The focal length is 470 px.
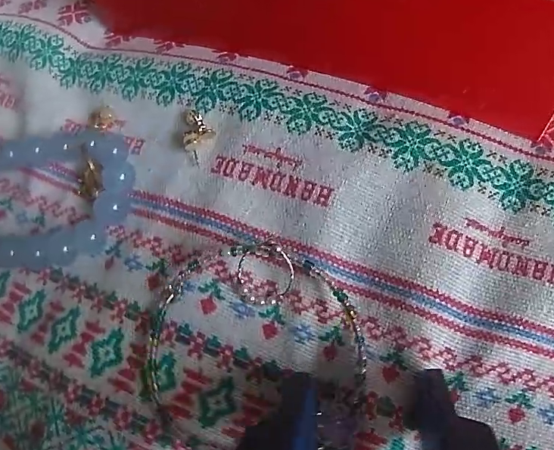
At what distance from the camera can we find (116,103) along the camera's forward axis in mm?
145

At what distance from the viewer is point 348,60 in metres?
0.123

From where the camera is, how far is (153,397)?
0.356 feet

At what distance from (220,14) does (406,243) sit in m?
0.085

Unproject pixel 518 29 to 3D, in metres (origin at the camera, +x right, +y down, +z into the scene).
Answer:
(0.049, -0.044, 0.084)

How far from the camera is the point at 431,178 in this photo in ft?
0.384

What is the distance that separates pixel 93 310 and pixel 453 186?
0.102m

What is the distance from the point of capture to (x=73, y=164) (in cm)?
13.7

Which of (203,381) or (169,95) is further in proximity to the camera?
(169,95)

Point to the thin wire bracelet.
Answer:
(253, 334)

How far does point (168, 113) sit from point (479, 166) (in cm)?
9.3

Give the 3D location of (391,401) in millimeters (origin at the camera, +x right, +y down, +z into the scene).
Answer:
(26, 41, 100)

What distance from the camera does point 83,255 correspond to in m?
0.127

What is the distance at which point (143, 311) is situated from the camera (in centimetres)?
11.8

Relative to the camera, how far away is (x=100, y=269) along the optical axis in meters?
0.125

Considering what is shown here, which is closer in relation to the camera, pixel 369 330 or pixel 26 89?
pixel 369 330

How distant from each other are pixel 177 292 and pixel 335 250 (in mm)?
42

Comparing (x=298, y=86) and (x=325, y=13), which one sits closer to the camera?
(x=325, y=13)
